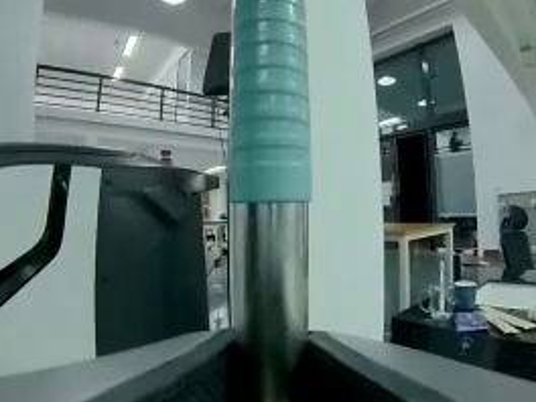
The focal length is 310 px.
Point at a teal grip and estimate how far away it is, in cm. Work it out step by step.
Location: (269, 59)
Edge pixels: (232, 62), (307, 62)
Span in the image = 307 - 232 = 75 px
Actual span: about 2.5 cm
Depth = focal length * actual span / span in the image = 310 * 2.5 / 75 = 10.3 cm
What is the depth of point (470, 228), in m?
5.251
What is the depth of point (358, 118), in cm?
55.2
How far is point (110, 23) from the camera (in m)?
5.956
